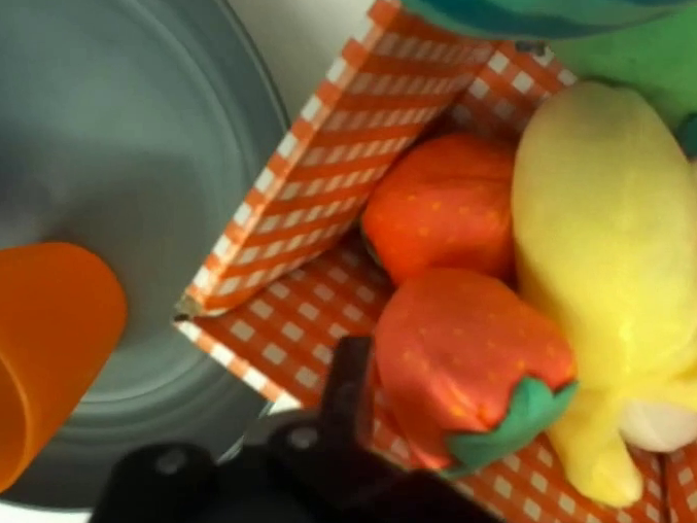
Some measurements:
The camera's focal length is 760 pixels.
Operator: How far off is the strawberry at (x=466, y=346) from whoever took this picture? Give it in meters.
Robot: about 0.183 m
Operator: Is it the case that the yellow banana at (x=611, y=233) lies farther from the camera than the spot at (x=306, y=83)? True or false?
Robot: false
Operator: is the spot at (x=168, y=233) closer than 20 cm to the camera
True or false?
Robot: false
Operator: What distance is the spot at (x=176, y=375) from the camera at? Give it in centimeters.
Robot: about 32.4 cm
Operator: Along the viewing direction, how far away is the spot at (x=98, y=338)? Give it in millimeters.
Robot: about 293 mm
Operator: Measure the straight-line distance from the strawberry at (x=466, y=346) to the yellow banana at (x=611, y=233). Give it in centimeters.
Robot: about 4.4 cm
